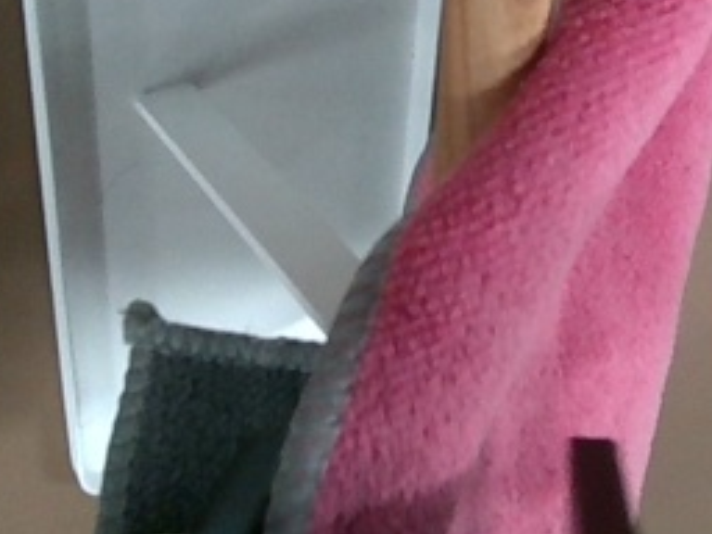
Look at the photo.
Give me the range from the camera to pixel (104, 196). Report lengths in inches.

11.0

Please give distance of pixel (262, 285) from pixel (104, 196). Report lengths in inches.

2.3

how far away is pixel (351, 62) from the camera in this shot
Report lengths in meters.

0.291

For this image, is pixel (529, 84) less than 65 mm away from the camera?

No

